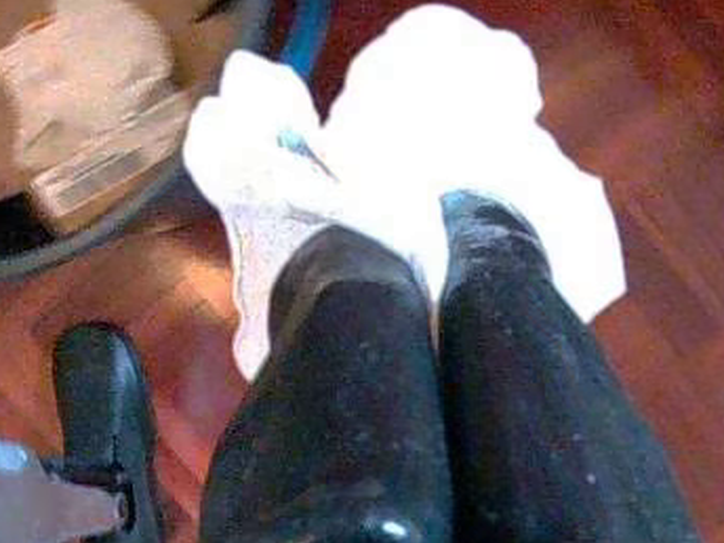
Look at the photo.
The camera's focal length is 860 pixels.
How far are the spot at pixel (699, 310) and the spot at pixel (453, 194) from each other? [inches] Roughly is fine. Answer in a sentence. The Euclidean distance from the spot at pixel (699, 310) to the spot at pixel (453, 194) measures 25 inches.
Which of the spot at pixel (520, 403) and the crumpled white paper seen at (436, 121) is at the front, depth-wise? Answer in a sentence. The nearer to the camera, of the spot at pixel (520, 403) and the crumpled white paper seen at (436, 121), is the spot at pixel (520, 403).
What's the z-distance of the spot at pixel (453, 194) from the camera? [inches] Roughly is fine. Tell me briefly. The depth of the spot at pixel (453, 194) is 3 inches.
What's the camera depth reading for the spot at pixel (419, 289)? [inches] Roughly is fine. Tell me briefly. The depth of the spot at pixel (419, 289) is 3 inches.
distance from camera to the spot at pixel (699, 310)? [inches] Roughly is fine. Answer in a sentence. The spot at pixel (699, 310) is at a depth of 26 inches.
Estimate the camera's range to the spot at pixel (708, 93). [inches] Roughly is fine. Tell me briefly. The depth of the spot at pixel (708, 93) is 25 inches.
